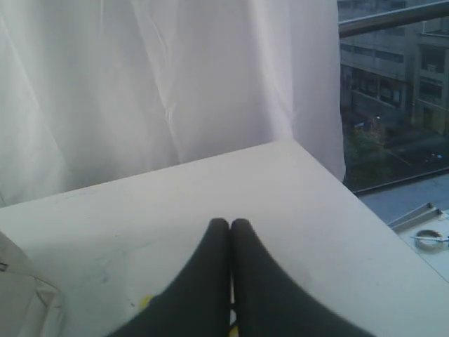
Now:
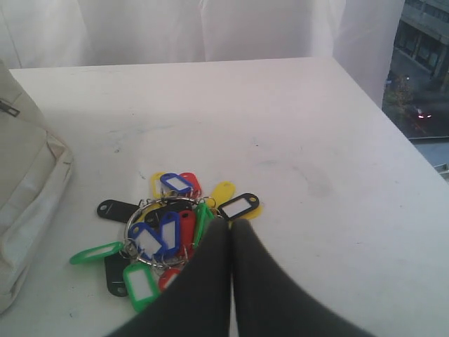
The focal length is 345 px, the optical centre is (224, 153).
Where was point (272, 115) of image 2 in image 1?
[246, 210]
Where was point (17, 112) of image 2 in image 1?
[6, 266]
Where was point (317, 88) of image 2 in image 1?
[283, 173]
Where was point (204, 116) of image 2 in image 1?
[184, 223]
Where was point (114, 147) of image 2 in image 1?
[101, 277]
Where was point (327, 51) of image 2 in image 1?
[287, 132]
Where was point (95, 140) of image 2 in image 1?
[83, 271]
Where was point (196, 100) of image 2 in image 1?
[174, 208]
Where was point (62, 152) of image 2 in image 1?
[52, 297]
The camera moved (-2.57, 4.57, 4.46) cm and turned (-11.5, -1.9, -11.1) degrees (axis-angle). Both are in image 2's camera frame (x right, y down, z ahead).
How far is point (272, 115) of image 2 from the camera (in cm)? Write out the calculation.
Match in image 1: (246, 210)
Lens distortion: small
With the camera's turn undone = (246, 210) rotated by (11.5, 1.9, 11.1) degrees = (252, 145)
Disparity in y = 145 - 115 = 30 px
Pixels from centre = 145 - 153 = -8 px
Depth = (focal length * move down - pixels from centre * move ahead) / disparity = (345 * 4.57 - (-8) * 4.46) / 30 = (1576.65 - (-35.68)) / 30 = 1612.33 / 30 = 53.7 cm
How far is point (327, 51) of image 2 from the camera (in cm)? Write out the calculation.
Match in image 1: (287, 132)
Lens distortion: small
With the camera's turn undone = (287, 132) rotated by (11.5, 1.9, 11.1) degrees = (311, 75)
Disparity in y = 75 - 51 = 24 px
Pixels from centre = 75 - 153 = -78 px
Depth = (focal length * move down - pixels from centre * move ahead) / disparity = (345 * 4.57 - (-78) * 4.46) / 24 = (1576.65 - (-347.88)) / 24 = 1924.53 / 24 = 80.2 cm
